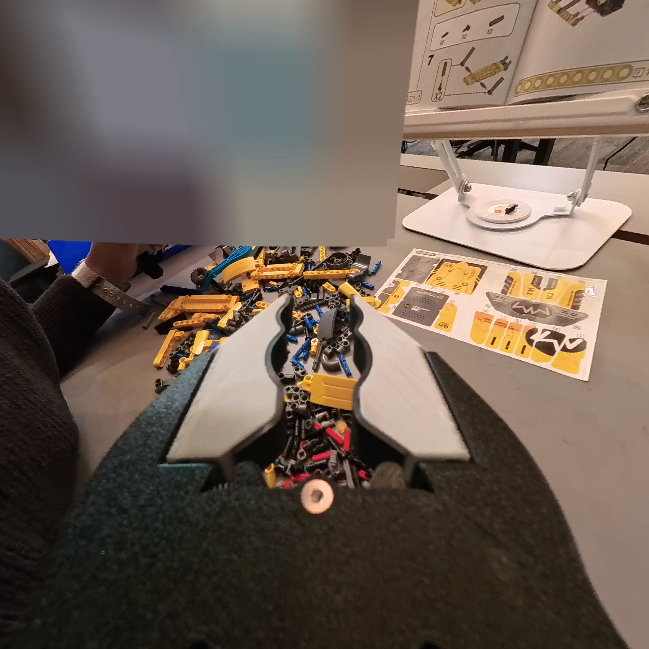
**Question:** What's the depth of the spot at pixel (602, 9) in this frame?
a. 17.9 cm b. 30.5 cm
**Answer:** a.

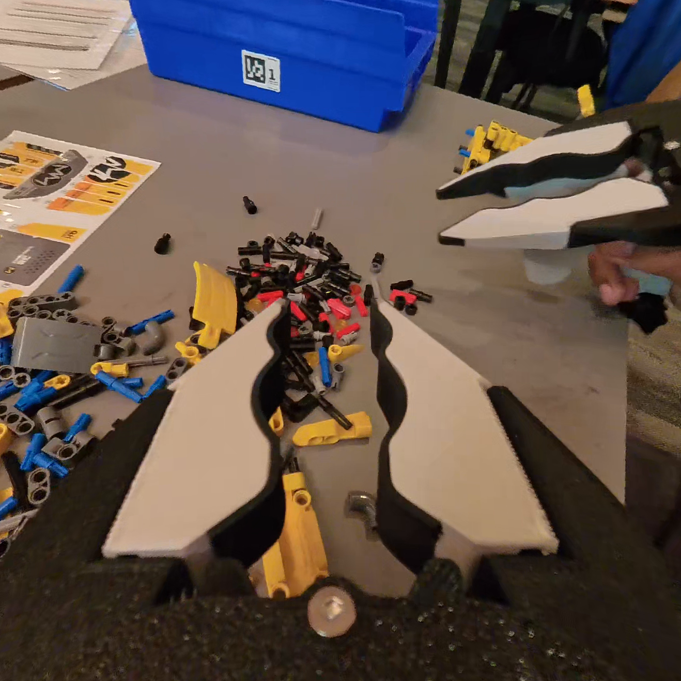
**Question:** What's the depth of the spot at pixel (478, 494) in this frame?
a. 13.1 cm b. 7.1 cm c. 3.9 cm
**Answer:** b.

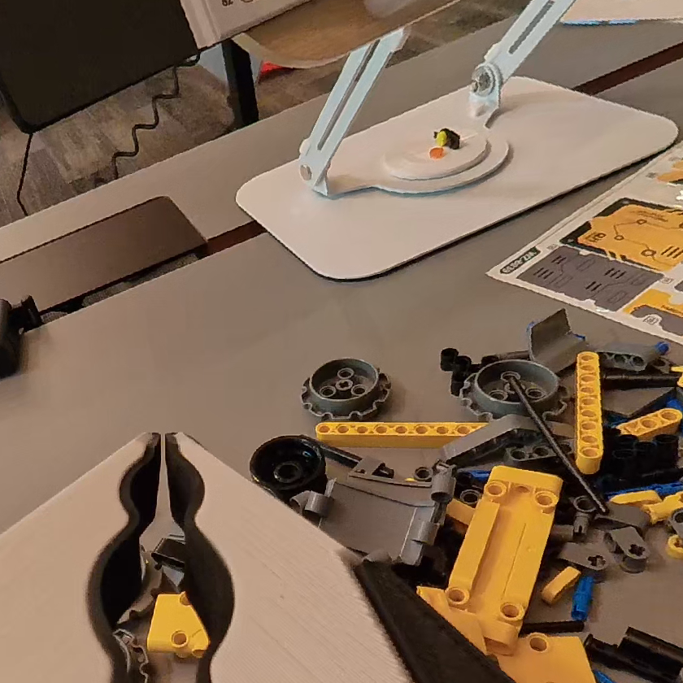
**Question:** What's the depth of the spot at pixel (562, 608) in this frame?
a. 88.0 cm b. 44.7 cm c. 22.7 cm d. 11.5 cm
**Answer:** c.

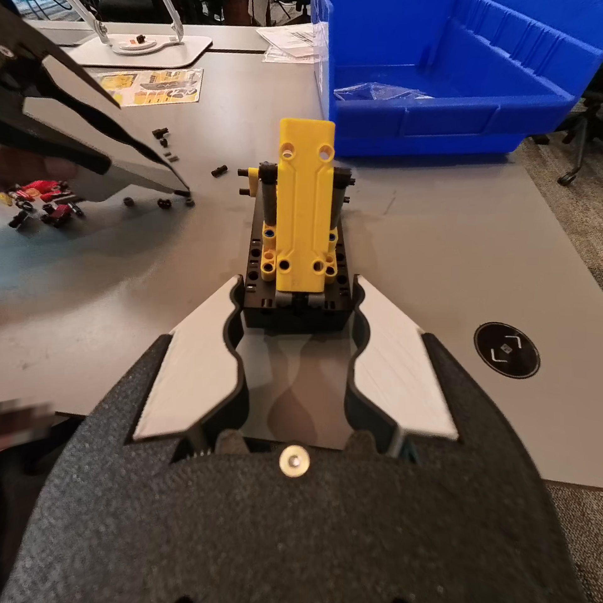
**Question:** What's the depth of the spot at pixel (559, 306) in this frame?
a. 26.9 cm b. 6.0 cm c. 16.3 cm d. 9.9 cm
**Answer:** c.

